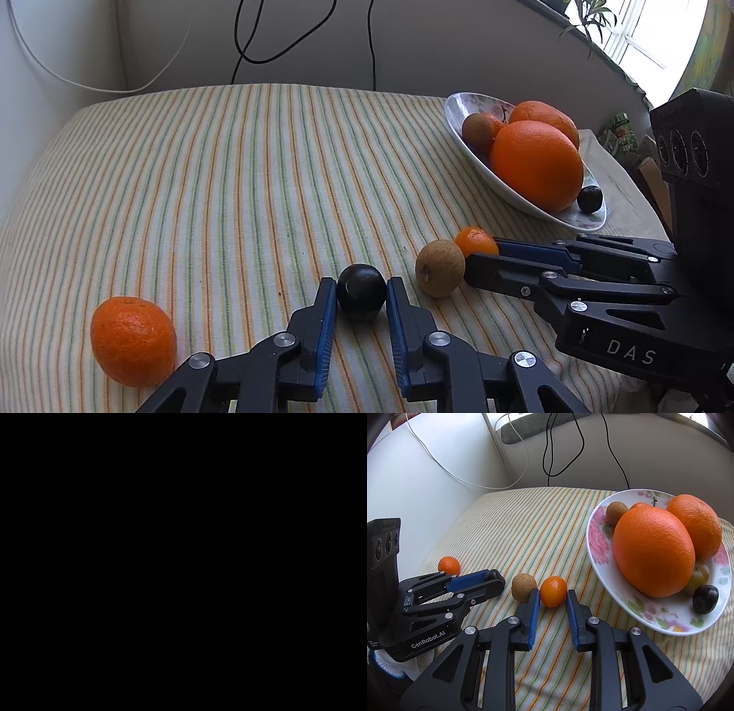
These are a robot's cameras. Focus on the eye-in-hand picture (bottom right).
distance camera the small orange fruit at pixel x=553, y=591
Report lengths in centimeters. 11.4 cm
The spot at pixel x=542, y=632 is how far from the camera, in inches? 4.4 in
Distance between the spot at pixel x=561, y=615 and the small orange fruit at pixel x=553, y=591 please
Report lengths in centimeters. 2.5 cm
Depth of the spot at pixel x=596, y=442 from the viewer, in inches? 9.7 in
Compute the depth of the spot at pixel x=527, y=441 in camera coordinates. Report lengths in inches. 12.2 in
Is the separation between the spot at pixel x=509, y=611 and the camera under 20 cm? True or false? true
